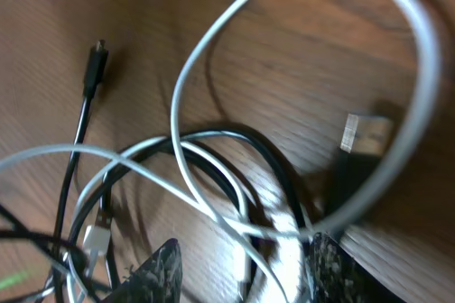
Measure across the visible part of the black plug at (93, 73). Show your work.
True size ≈ 3.4 cm
Endpoints: (88, 99), (101, 40)
Size in pixels = sqrt((101 - 88)^2 + (99 - 40)^2) = 60 px
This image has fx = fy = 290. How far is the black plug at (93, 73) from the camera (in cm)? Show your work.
Depth = focal length * true size / size in pixels = 290 * 3.4 / 60 = 16.4 cm
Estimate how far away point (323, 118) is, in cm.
10.9
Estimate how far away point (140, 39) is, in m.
0.152
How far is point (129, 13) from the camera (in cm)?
15.4
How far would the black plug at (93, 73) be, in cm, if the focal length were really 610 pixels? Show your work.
Depth = focal length * true size / size in pixels = 610 * 3.4 / 60 = 34.6 cm
